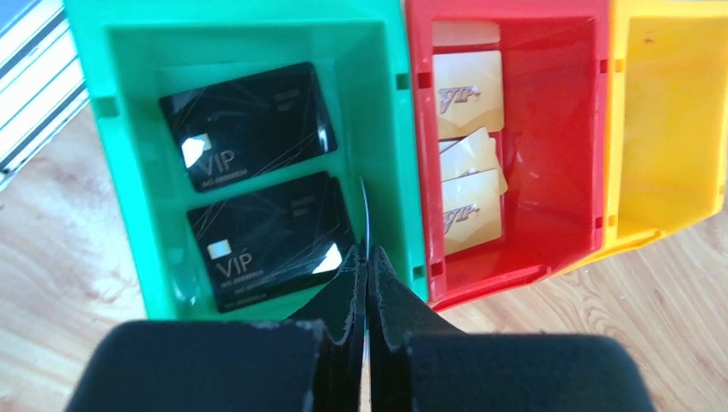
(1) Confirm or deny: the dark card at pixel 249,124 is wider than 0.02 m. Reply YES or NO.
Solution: YES
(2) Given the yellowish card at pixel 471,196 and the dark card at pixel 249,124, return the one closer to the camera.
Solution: The dark card
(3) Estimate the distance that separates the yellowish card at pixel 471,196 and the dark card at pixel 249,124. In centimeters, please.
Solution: Roughly 16 cm
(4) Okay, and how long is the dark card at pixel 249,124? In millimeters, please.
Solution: Roughly 84 mm
